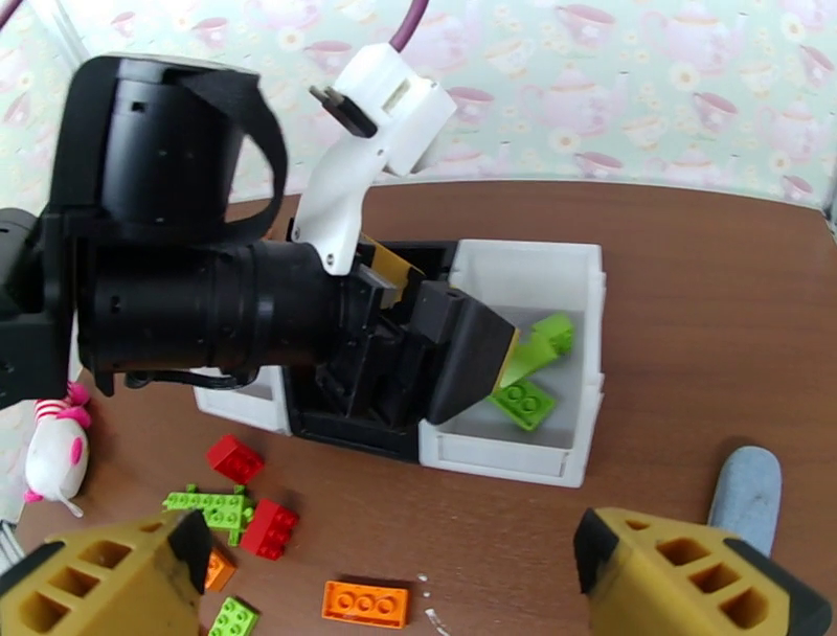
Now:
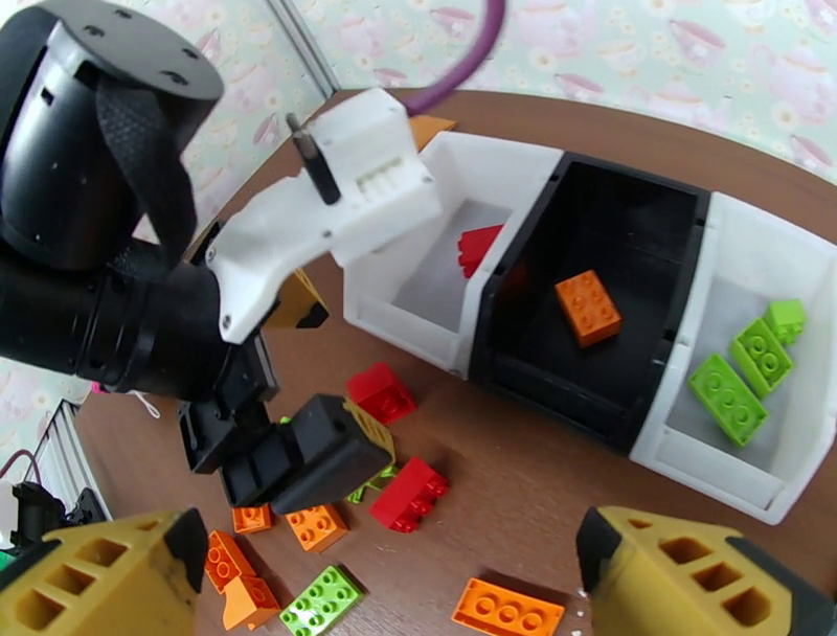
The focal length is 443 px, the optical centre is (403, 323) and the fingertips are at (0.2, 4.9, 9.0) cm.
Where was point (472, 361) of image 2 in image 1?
[289, 419]
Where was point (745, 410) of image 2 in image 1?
[531, 401]
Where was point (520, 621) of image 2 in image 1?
[375, 608]
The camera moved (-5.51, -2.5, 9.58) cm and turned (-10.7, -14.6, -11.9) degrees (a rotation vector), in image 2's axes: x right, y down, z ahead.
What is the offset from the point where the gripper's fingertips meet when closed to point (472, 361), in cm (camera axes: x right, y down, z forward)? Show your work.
Same point in image 1: (289, 419)
Lens distortion: too large to triangulate
Depth by eye: about 28.4 cm
Right of the camera = (x - centre x) * depth / focal length = (472 - 403) * 28.4 / 443 = 4.4 cm
Down from the camera = (y - centre y) * depth / focal length = (361 - 323) * 28.4 / 443 = 2.4 cm
Offset = (right, down, depth) - fingertips = (4.4, 2.4, 28.4) - (0.2, 4.9, 9.0) = (4.2, -2.5, 19.4) cm
Between the fingers? no
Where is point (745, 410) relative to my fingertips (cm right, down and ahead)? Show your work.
Same point in image 1: (531, 401)
Lens distortion: too large to triangulate
Depth by eye: about 21.1 cm
Right of the camera: about 22.2 cm
Down from the camera: about 5.7 cm
Offset = (right, down, depth) - fingertips = (22.2, 5.7, 21.1) - (0.2, 4.9, 9.0) = (22.0, 0.8, 12.1) cm
Between the fingers? no
